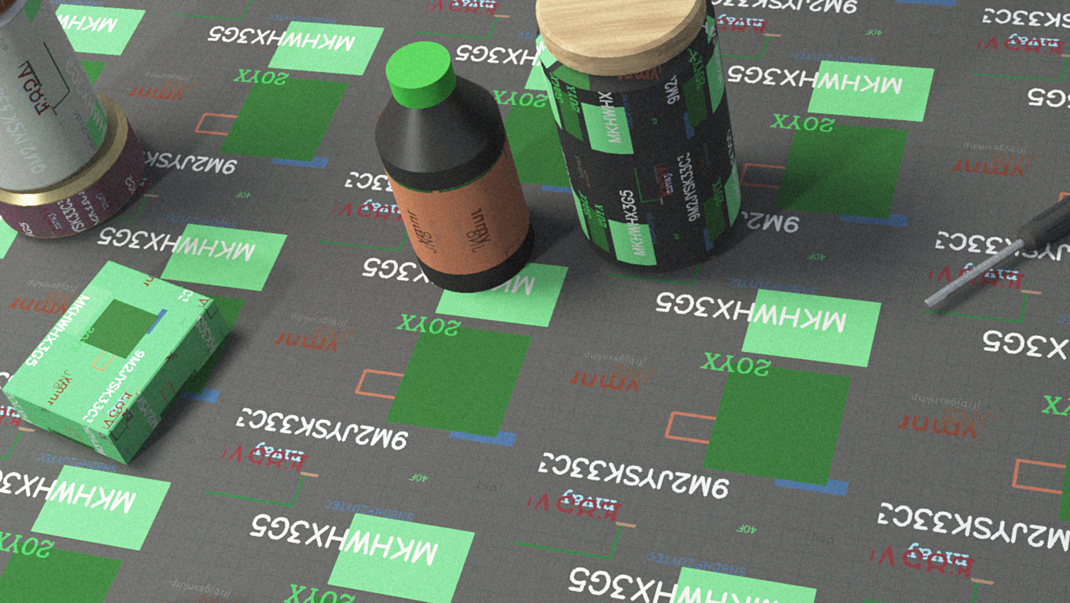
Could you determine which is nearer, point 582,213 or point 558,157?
point 582,213

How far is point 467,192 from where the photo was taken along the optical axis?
2.843 feet

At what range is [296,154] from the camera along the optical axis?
1005 millimetres

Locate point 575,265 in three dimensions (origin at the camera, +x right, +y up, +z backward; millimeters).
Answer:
(20, 18, -920)

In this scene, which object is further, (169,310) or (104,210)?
(104,210)

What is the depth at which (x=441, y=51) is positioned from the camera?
2.768ft

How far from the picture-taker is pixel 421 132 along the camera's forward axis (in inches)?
33.38

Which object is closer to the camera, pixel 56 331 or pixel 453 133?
pixel 453 133

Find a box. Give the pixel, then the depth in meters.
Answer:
(117, 361), 0.900 meters

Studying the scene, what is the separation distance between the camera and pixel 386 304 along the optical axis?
0.927 metres

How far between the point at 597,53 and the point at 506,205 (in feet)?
0.395

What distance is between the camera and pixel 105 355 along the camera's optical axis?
90.4cm

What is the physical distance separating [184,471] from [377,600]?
0.419 feet

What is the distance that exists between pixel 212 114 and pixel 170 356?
19.2 centimetres

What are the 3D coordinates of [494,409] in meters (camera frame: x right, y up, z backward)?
(-0.019, -0.051, -0.874)

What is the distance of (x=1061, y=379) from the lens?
0.827m

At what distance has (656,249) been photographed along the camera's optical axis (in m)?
0.886

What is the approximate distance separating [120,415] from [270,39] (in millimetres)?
283
